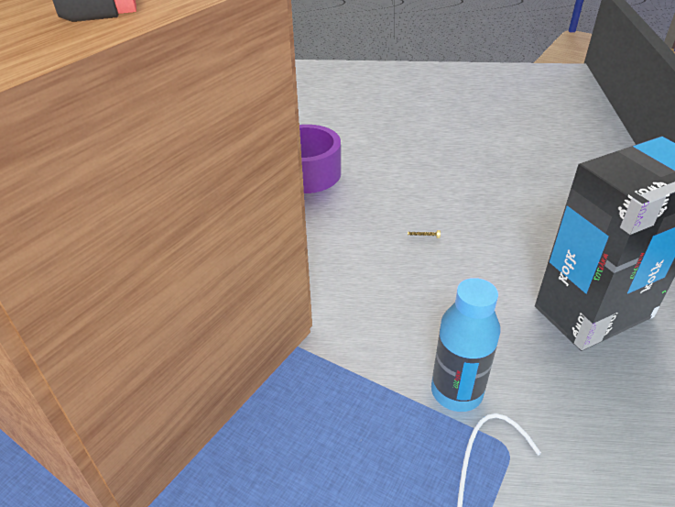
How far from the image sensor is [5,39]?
0.271 m

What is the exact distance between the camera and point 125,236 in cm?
31.2

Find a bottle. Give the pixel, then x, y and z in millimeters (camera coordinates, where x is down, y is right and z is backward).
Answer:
(466, 347), at (71, 98, -433)

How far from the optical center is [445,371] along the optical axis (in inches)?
18.27

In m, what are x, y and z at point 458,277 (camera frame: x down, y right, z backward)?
(0.026, 0.130, -0.613)

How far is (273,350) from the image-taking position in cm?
50.5

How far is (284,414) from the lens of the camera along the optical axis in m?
0.487

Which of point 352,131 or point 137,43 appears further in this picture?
point 352,131

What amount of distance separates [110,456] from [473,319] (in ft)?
0.881

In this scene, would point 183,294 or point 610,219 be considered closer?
point 183,294

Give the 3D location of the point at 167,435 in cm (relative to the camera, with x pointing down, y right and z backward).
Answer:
(13.2, -12.4, -41.5)

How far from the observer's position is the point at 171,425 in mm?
415

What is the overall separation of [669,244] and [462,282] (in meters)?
0.194

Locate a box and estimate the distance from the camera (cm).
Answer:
(621,239), 45.0 cm

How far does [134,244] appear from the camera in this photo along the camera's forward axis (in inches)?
12.57

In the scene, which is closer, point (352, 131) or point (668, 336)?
point (668, 336)

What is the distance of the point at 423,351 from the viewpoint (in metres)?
0.538

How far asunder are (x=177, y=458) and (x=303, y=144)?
1.537 feet

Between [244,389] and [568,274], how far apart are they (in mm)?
307
